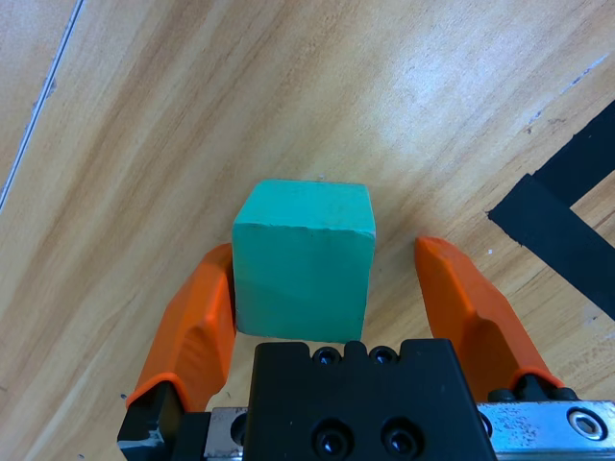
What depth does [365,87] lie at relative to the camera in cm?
12.5

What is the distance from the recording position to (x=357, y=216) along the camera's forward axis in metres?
0.11

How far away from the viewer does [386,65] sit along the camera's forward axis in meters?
0.12

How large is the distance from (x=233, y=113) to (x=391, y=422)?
0.11 metres

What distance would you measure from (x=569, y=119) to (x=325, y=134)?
3.20 inches

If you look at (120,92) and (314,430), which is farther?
(120,92)

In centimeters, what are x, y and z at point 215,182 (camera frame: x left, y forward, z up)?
(3.5, 14.4, 1.9)

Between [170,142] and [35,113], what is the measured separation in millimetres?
52

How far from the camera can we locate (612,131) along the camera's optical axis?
12.5cm

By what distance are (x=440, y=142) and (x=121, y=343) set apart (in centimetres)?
17.1

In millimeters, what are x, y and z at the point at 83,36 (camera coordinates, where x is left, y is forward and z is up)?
(75, 126, 66)

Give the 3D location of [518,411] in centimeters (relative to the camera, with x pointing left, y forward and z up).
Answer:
(-4.1, 7.2, -3.4)

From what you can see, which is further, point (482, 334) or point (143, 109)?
point (143, 109)

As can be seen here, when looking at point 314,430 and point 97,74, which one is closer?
point 314,430

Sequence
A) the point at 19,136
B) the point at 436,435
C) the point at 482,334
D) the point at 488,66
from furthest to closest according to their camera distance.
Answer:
the point at 19,136, the point at 488,66, the point at 482,334, the point at 436,435

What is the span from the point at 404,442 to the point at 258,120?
0.11 meters

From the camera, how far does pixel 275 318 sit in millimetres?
115

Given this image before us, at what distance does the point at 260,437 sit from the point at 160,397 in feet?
0.10

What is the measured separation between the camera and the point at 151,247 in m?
0.16

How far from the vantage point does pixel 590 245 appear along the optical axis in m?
0.14

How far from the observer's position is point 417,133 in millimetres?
130

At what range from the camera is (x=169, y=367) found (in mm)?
86

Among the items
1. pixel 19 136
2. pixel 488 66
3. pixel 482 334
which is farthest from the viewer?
pixel 19 136
